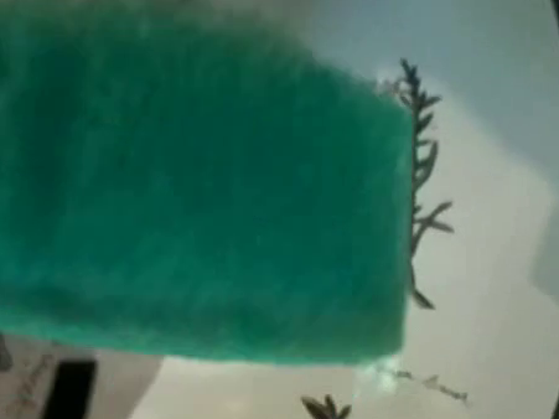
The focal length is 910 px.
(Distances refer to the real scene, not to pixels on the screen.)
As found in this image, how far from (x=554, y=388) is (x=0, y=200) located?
12.4 cm

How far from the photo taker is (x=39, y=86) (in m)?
0.152

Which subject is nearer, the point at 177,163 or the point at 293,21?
the point at 177,163

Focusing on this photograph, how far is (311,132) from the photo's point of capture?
0.159m

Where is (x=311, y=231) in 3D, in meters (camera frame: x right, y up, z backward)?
(0.005, -0.004, -0.157)

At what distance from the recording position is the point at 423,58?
179mm

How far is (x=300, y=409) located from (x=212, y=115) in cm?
10.1

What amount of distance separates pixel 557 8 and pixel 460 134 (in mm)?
35

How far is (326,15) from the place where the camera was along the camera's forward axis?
0.182m

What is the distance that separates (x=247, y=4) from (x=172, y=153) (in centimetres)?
4.6

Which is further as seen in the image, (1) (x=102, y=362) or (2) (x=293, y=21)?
(1) (x=102, y=362)

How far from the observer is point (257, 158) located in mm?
155

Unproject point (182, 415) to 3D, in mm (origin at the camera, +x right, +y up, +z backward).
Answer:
(-25, -54, -231)

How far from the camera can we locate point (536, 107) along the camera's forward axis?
0.173 m

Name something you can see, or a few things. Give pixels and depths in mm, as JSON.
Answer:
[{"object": "green sponge", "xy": [125, 179], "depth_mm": 150}, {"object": "bowl", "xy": [496, 335], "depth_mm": 203}]

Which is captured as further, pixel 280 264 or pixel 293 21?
pixel 293 21

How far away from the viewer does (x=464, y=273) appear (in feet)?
0.663

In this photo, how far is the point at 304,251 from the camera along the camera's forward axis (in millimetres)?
156
